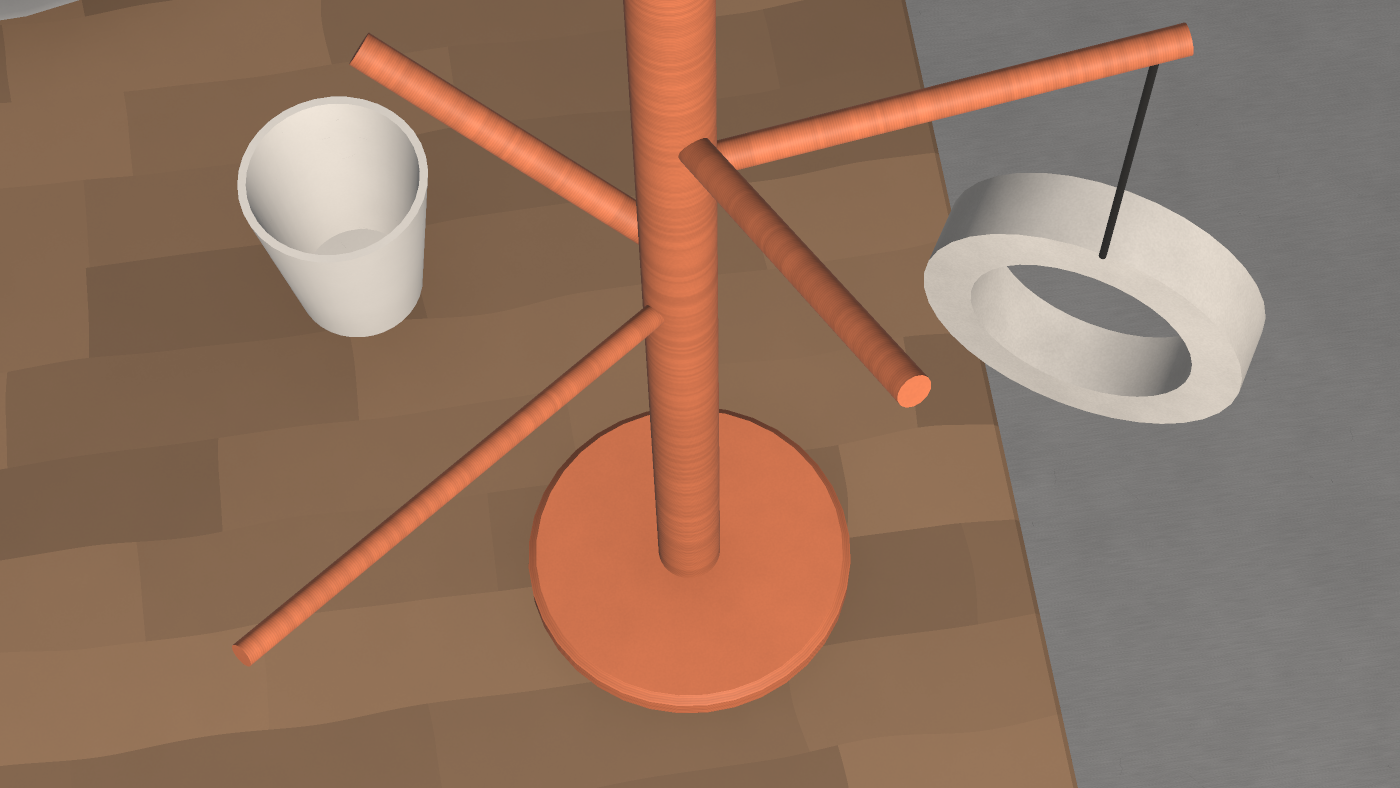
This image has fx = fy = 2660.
> Is the cup at (x=341, y=206) less than 80 in from the camera?
Yes
> I'd like the distance from the camera to pixel (x=389, y=162). (Unit: inches)
About 38.9 in
> Can you tell if pixel (x=1132, y=577) is more than 100 in away from the camera?
No
> Find the distance between pixel (x=703, y=481) and the camera. (Unit: inches)
About 34.8 in
> In this image, is pixel (x=572, y=553) over 19 in away from the camera?
Yes
> Camera distance of pixel (x=380, y=249)? (Unit: inches)
About 37.1 in
> how far between the cup at (x=341, y=206) and pixel (x=380, y=249)
(Unit: inches)
About 3.2 in
